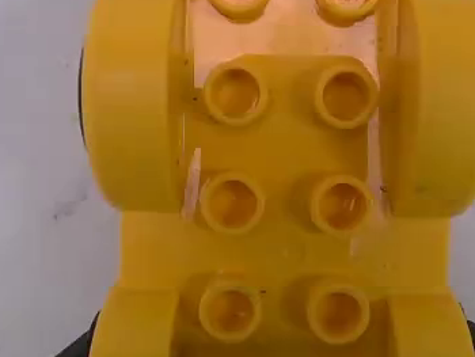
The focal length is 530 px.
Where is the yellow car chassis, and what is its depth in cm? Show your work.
Location: (287, 265)
Edges: (117, 208), (466, 208)
Size in pixels = 466 − 117 = 349 px
Actual size ≈ 5.0 cm
Depth = focal length × actual size / size in pixels = 530 × 5.0 / 349 = 7.6 cm
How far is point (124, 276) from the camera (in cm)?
8.0
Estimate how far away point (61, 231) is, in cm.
12.2
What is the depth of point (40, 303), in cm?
12.2
